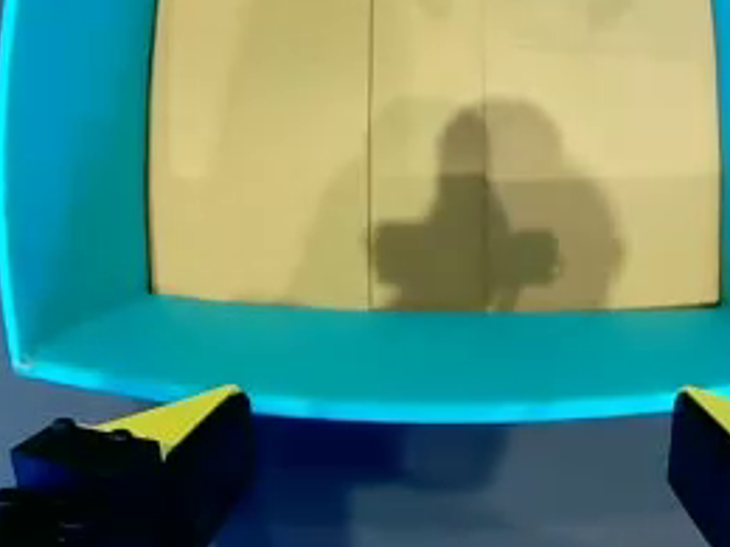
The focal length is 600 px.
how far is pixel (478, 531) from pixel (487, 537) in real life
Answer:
0.008 m
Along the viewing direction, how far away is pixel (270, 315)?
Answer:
0.337 m
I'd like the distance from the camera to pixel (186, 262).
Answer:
0.365 m
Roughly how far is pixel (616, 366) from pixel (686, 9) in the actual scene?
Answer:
0.221 m
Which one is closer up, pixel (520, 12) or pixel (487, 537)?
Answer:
Pixel (520, 12)
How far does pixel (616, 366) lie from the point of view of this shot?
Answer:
0.237 m
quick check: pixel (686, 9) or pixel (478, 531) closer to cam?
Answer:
Pixel (686, 9)
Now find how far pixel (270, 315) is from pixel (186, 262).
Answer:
0.072 m
